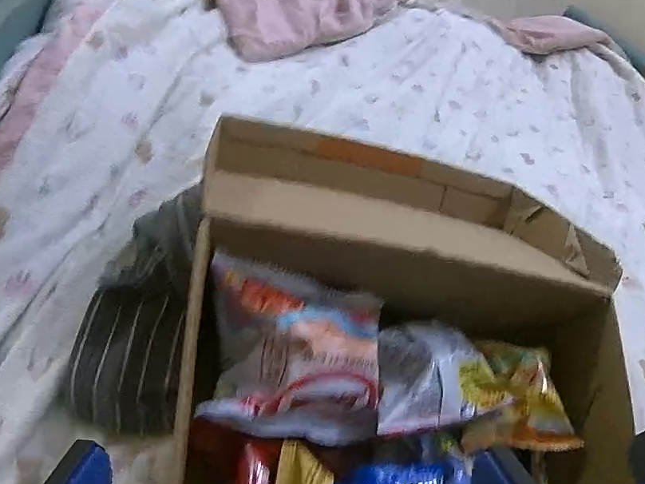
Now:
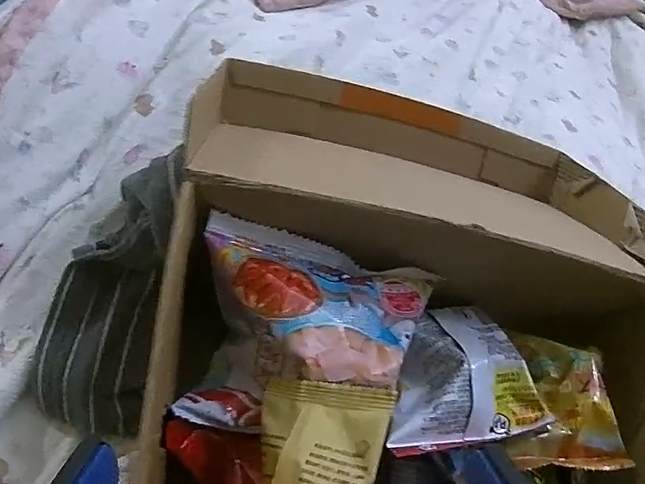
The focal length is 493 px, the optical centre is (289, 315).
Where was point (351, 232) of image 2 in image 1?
[331, 259]
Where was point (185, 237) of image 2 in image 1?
[203, 267]
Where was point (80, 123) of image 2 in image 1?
[91, 170]
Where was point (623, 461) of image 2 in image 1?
[573, 442]
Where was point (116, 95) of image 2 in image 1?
[120, 144]
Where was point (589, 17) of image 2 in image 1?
[550, 51]
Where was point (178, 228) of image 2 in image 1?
[198, 258]
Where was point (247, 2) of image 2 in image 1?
[230, 54]
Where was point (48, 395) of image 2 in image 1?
[79, 402]
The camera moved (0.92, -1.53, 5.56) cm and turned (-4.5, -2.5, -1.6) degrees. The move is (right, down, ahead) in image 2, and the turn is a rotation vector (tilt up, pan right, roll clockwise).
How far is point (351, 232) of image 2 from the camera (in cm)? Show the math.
Match in image 1: (331, 259)
Lens distortion: small
Without the rotation = (331, 259) rotated by (4.5, 2.5, 1.6) degrees = (356, 221)
Shift in y = 221 - 232 = -11 px
Pixels from centre = 221 - 315 = -94 px
Depth = (focal length * move down - pixels from centre * move ahead) / shift = (493 * (-1.53) - (-94) * 5.56) / (-11) = (-754.29 - (-522.64)) / (-11) = -231.65 / (-11) = 21.1 cm
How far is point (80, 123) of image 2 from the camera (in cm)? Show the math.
Match in image 1: (91, 170)
Lens distortion: too large to triangulate
Depth by eye ~ 34.3 cm
